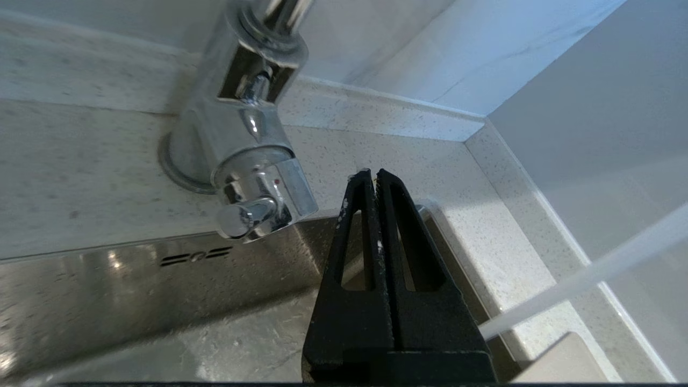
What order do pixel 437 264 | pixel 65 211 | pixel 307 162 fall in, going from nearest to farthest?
pixel 437 264
pixel 65 211
pixel 307 162

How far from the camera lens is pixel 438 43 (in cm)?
35.1

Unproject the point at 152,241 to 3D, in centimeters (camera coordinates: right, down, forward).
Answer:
(-12.3, 2.7, 22.3)

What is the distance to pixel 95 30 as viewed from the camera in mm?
207

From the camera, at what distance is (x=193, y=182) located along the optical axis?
24.1 cm

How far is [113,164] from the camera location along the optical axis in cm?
22.5

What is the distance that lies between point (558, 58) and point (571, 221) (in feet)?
0.68

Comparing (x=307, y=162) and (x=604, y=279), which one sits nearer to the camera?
(x=307, y=162)

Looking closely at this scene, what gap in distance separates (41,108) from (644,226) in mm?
574

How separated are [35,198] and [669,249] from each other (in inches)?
22.56

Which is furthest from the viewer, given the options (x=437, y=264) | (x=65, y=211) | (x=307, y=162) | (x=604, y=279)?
(x=604, y=279)

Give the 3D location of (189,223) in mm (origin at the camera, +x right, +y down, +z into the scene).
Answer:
(-104, 16, 236)

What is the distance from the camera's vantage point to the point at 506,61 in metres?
0.43

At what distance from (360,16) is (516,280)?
35.2 cm

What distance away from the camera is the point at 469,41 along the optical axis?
36.9 centimetres

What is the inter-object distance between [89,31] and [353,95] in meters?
0.22

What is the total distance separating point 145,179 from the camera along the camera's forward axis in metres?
0.23

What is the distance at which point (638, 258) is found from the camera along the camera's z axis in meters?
0.41

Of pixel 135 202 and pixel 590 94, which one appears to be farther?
pixel 590 94

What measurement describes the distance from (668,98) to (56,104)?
1.844 ft

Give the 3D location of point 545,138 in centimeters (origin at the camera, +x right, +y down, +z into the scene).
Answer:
(26.7, -8.0, 45.8)

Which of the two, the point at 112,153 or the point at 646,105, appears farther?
the point at 646,105

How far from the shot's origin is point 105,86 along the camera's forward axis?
9.02 inches
